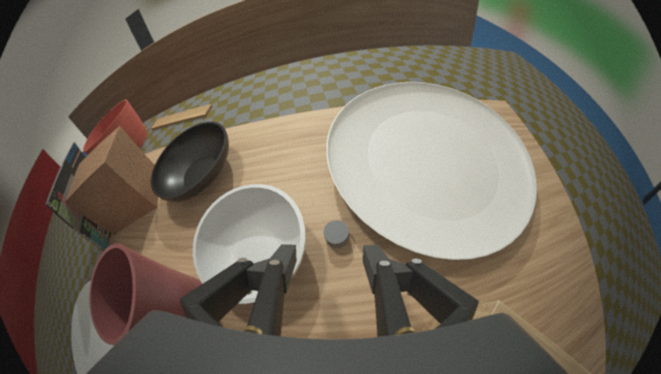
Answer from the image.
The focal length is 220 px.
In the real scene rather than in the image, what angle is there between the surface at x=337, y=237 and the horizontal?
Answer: 0°
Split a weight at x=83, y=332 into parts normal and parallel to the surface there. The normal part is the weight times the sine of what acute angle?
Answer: 67°
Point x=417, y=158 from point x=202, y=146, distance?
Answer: 24.4 cm
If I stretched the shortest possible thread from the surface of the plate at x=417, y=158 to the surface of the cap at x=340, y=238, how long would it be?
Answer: 1.1 cm
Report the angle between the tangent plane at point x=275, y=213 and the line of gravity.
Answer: 47°
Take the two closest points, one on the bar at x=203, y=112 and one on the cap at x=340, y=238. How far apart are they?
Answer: 26.6 cm
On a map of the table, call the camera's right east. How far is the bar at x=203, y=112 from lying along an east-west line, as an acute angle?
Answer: 4°
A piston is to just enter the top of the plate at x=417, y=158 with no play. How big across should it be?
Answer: 21.0 cm
